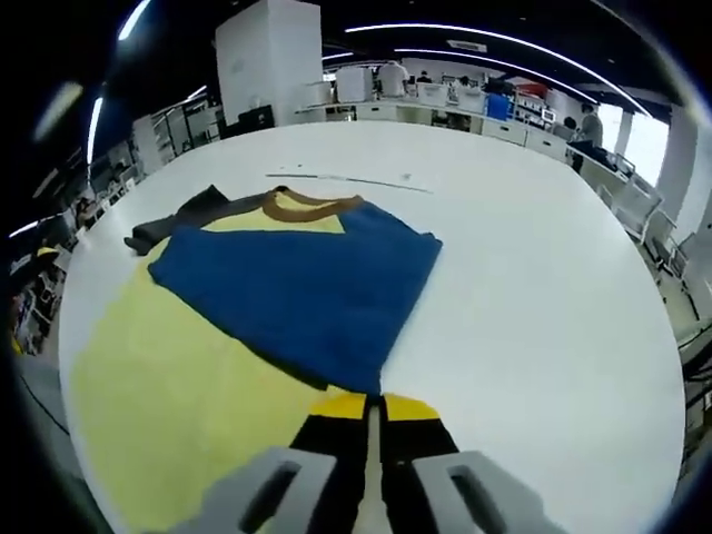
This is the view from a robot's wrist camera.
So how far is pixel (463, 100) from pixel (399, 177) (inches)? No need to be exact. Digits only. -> 80
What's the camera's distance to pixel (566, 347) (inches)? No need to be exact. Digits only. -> 5
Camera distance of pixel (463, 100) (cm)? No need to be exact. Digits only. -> 147
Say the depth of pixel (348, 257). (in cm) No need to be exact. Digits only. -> 19
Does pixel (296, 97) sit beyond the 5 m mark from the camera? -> nope
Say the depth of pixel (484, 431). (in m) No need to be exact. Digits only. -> 0.10
